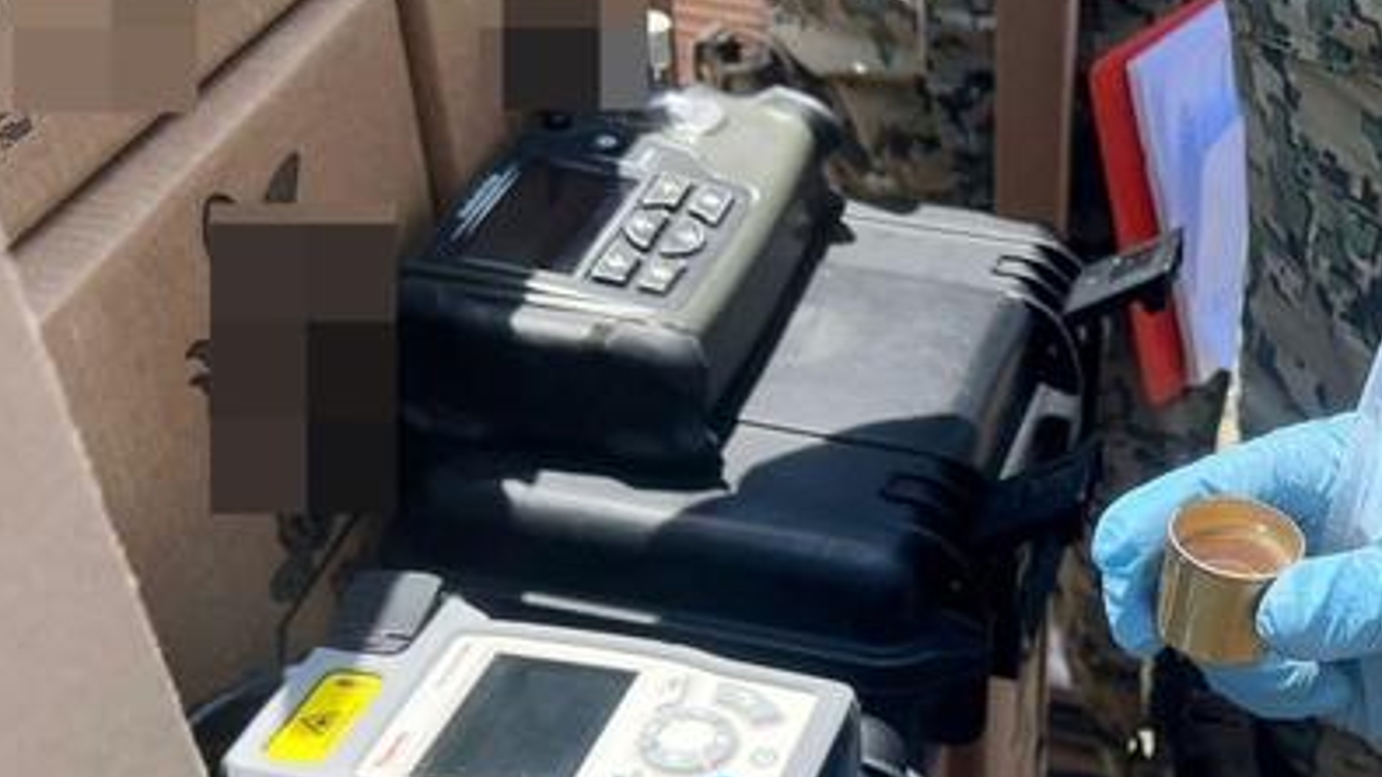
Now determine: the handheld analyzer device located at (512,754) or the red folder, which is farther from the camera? The red folder lies farther out.
